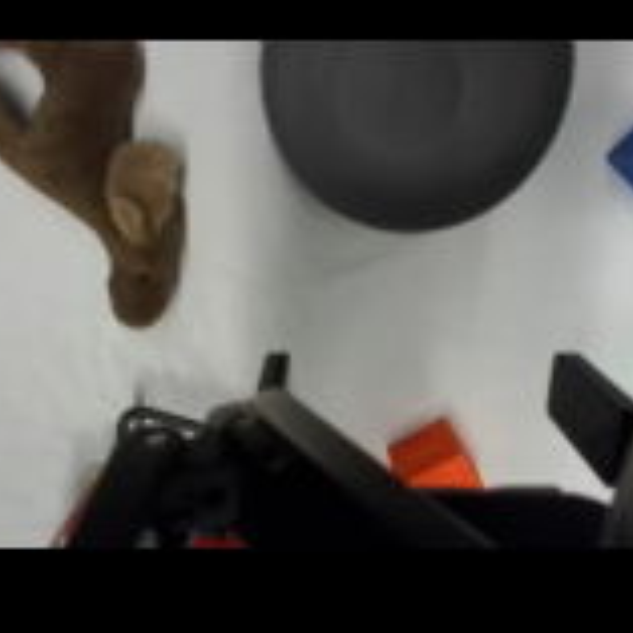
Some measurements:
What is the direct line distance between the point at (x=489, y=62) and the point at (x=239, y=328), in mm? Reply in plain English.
It's about 253mm.
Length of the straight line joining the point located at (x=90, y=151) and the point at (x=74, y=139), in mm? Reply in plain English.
10mm
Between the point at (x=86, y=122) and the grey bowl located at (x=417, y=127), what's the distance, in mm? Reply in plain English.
Approximately 209mm.
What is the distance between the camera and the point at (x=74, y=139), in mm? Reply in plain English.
288mm or so.
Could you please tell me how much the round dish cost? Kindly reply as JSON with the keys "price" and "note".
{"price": null, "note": "The price cannot be determined from the photo."}
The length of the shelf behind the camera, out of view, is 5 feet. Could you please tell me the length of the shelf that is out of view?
The shelf is 5 feet long.
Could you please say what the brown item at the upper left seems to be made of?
It seems to be made of soft, plush fabric.
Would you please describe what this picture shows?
A robot gripper is seen above a white surface holding a dark grey bowl, a brown plush toy, an orange-red block and part of a blue object.
